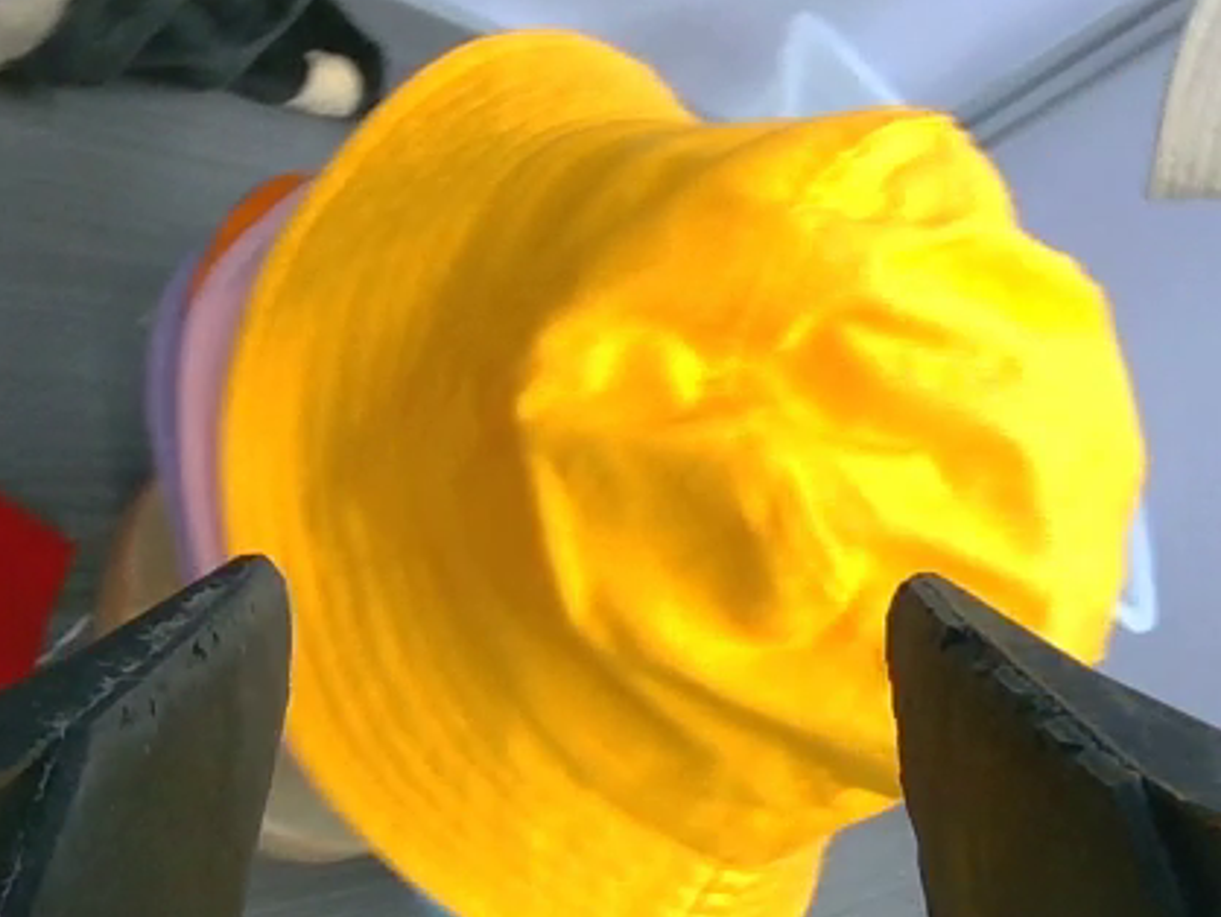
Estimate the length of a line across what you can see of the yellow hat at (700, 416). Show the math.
True size ~ 19.6 cm
Edges: (312, 781), (979, 155)
Size in pixels = sqrt((979 - 312)**2 + (781 - 155)**2) = 915 px
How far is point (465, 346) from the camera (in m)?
0.26
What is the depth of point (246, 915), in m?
0.39
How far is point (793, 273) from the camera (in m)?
0.23
